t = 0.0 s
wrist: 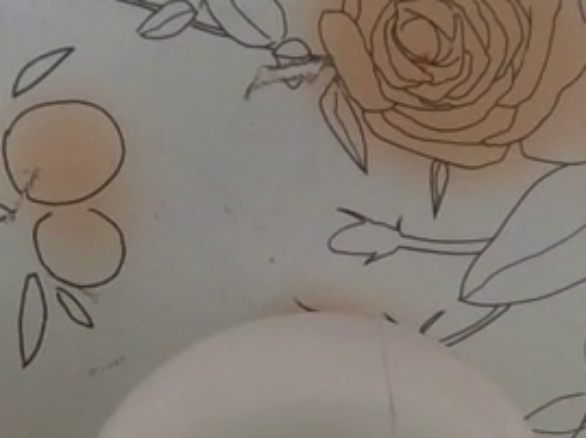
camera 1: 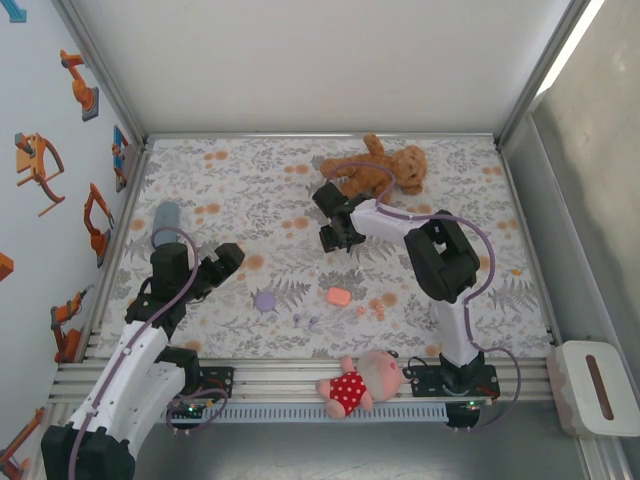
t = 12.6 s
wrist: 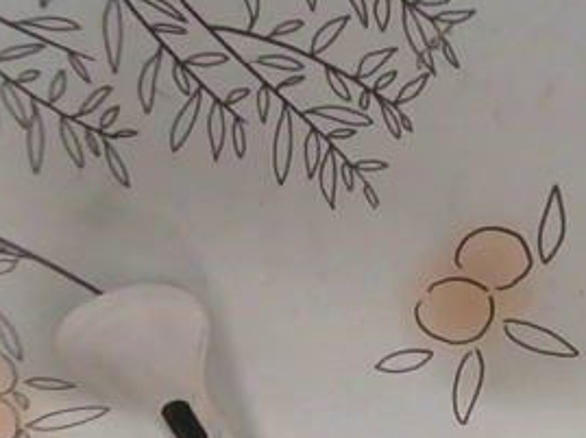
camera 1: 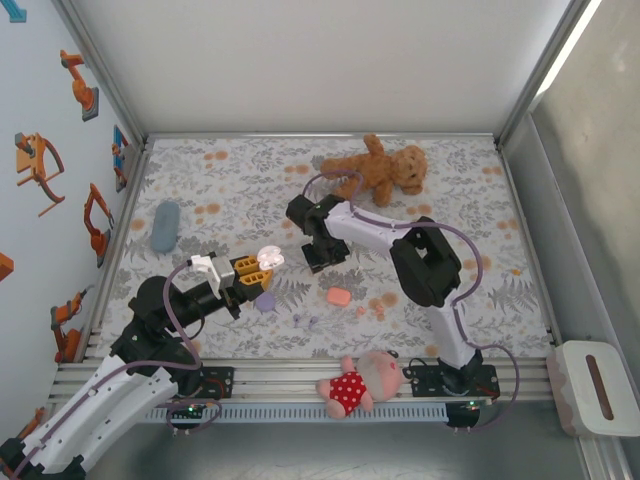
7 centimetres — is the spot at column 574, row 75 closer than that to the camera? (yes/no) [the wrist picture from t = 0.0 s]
No

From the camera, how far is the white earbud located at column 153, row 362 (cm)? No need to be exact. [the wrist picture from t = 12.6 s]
Maybe 11 centimetres.

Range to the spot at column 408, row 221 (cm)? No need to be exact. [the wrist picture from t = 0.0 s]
I'd say 9 centimetres.

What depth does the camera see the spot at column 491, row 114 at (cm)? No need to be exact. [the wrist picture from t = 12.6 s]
Somewhere near 9 centimetres.

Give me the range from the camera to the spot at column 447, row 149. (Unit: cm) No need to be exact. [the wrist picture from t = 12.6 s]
That's 9 centimetres.

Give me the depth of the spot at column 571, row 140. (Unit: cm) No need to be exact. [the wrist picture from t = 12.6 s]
The camera is 9 centimetres from the spot at column 571, row 140.

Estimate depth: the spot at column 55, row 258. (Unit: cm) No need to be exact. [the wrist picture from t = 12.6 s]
10 centimetres.

